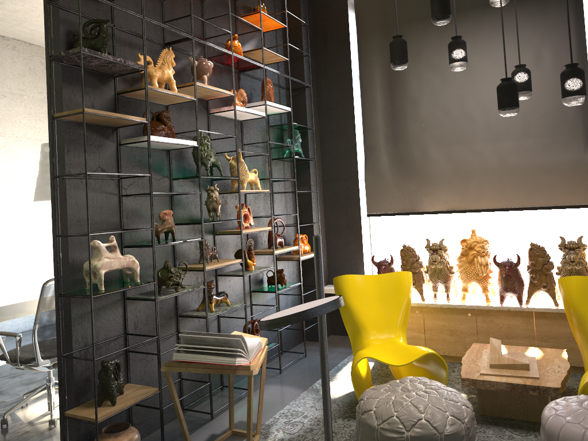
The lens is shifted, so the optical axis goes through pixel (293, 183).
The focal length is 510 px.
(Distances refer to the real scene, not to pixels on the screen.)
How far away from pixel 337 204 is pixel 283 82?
145 centimetres

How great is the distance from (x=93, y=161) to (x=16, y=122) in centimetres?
50

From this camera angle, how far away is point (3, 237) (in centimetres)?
268

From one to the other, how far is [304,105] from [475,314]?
271 cm

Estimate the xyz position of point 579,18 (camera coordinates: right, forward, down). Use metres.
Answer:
(2.58, 4.60, -1.49)

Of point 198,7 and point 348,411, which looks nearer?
point 348,411

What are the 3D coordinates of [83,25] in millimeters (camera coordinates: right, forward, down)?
(-1257, 3033, -944)

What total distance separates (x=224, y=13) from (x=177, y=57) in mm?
885

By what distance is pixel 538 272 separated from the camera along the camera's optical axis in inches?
162

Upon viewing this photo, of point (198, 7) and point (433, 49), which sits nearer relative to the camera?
point (198, 7)

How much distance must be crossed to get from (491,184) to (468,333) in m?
1.44

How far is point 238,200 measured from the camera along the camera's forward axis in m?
4.54

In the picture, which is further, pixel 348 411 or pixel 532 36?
pixel 532 36

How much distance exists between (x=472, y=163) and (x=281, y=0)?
268cm

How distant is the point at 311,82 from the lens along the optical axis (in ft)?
17.9

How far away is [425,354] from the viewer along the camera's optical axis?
3.44 meters

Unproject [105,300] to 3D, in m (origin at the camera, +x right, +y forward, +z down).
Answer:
(-1.17, 3.16, 0.73)

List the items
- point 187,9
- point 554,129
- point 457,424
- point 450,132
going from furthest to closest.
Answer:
1. point 450,132
2. point 554,129
3. point 187,9
4. point 457,424

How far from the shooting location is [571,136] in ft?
15.1

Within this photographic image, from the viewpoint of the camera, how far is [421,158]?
5.20m

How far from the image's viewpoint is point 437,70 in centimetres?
515

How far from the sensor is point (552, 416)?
2.55m

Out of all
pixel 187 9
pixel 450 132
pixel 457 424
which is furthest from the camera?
pixel 450 132
